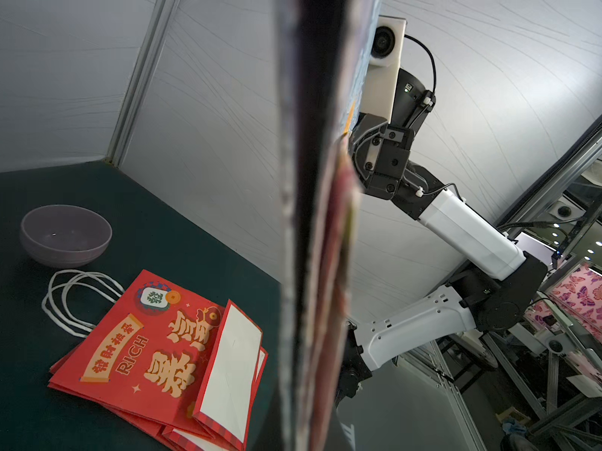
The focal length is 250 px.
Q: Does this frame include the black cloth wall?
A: No.
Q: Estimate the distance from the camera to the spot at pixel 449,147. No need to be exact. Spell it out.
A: Sixty-four centimetres.
